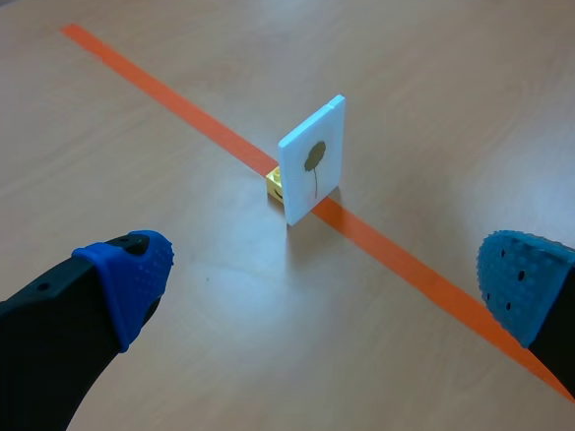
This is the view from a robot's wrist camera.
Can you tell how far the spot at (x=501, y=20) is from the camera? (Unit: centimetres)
43
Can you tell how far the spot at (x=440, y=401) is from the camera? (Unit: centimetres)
22
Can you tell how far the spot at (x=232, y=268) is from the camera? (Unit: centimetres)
27
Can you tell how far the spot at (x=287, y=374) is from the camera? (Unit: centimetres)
23
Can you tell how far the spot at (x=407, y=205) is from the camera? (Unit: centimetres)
30
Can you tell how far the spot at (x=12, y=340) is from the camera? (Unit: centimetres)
6
